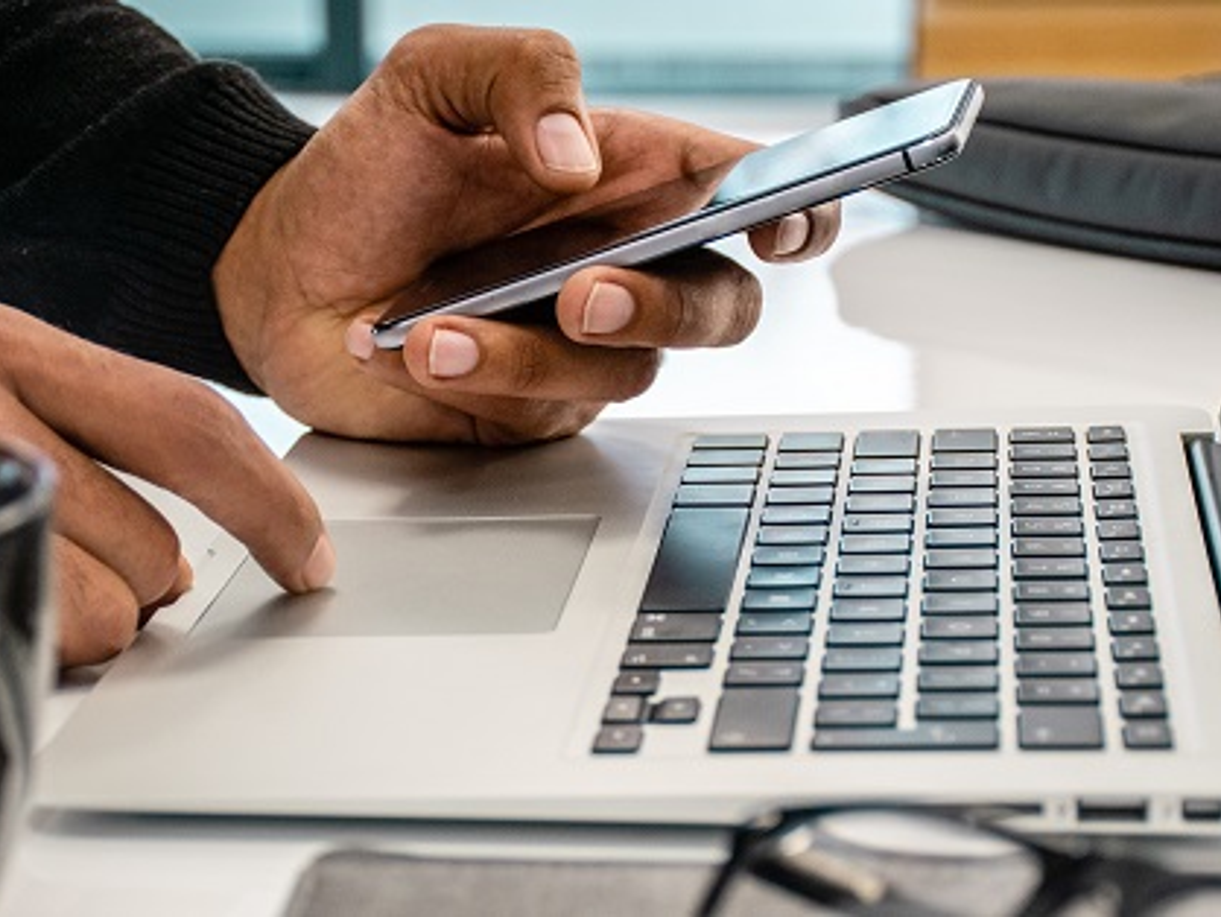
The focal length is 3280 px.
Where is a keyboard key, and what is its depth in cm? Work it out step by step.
Location: (912, 737)
Edge pixels: (810, 743), (1000, 737)
Size in pixels = √((1000 − 810)² + (743 − 737)²) = 190 px
Actual size ≈ 3.3 cm
Depth = focal length × actual size ÷ size in pixels = 3280 × 3.3 ÷ 190 = 57.0 cm
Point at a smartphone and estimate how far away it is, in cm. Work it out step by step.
Location: (690, 208)
Edge pixels: (375, 325), (977, 109)
Size in pixels = √((977 − 375)² + (325 − 109)²) = 640 px
Actual size ≈ 14.8 cm
Depth = focal length × actual size ÷ size in pixels = 3280 × 14.8 ÷ 640 = 75.8 cm
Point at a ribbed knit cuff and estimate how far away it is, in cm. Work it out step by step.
Location: (191, 217)
Edge pixels: (153, 357), (235, 65)
Size in pixels = √((235 − 153)² + (357 − 65)²) = 303 px
Actual size ≈ 8.5 cm
Depth = focal length × actual size ÷ size in pixels = 3280 × 8.5 ÷ 303 = 92.0 cm
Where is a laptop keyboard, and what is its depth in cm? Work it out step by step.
Location: (898, 597)
Edge pixels: (641, 614), (1143, 585)
Size in pixels = √((1143 − 641)² + (614 − 585)²) = 503 px
Actual size ≈ 9.9 cm
Depth = focal length × actual size ÷ size in pixels = 3280 × 9.9 ÷ 503 = 64.6 cm
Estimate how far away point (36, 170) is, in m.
0.920
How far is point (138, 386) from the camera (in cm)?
65.7
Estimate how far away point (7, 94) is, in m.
0.928
